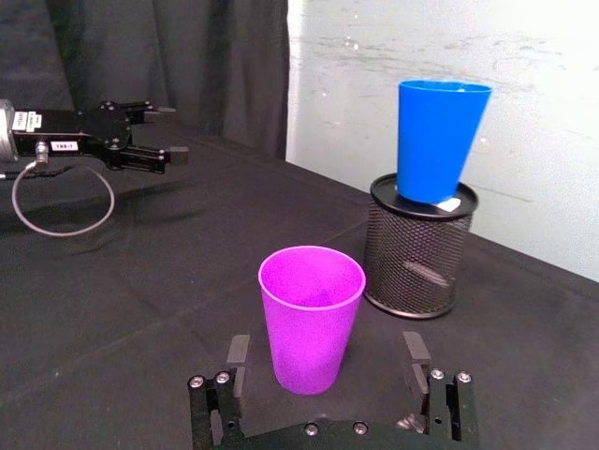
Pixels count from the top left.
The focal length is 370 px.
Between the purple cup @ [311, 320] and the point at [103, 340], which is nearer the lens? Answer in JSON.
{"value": "purple cup @ [311, 320]"}
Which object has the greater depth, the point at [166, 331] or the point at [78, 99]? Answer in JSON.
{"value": "point at [78, 99]"}
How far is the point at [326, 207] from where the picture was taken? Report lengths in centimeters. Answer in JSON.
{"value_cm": 50.0}
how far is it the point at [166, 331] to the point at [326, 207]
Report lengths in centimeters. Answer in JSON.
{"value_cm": 27.9}
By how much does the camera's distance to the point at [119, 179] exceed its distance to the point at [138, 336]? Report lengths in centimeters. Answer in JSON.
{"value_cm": 27.6}
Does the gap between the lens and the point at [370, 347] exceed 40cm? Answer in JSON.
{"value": false}
